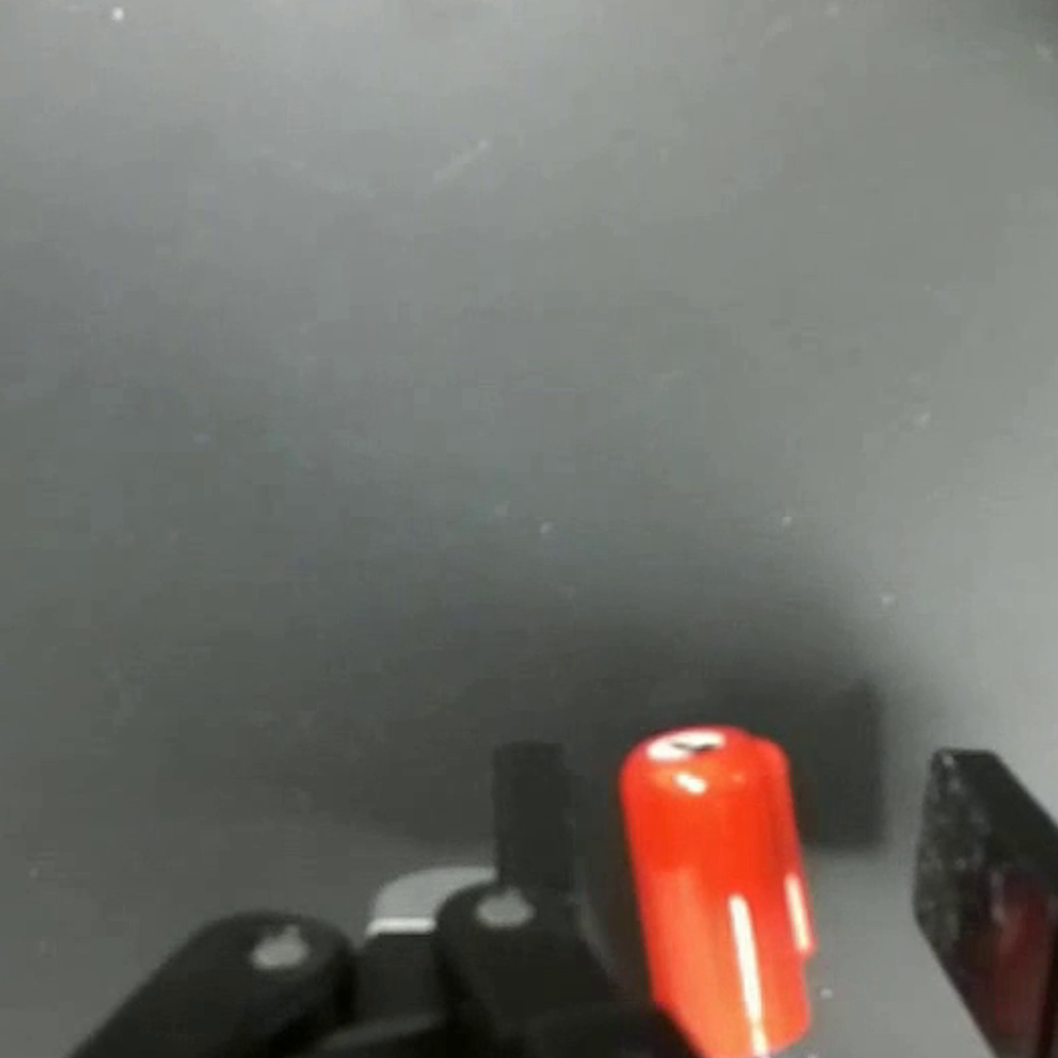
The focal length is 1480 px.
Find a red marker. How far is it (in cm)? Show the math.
Location: (707, 780)
Edge pixels: (648, 959), (812, 933)
Apparent size = √((812 - 648)² + (959 - 933)²) = 166 px
True size ≈ 1.9 cm
Distance from the camera = focal length × true size / apparent size = 1480 × 1.9 / 166 = 16.9 cm
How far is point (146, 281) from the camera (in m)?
0.165
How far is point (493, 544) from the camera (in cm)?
17.2
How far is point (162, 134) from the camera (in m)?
0.162
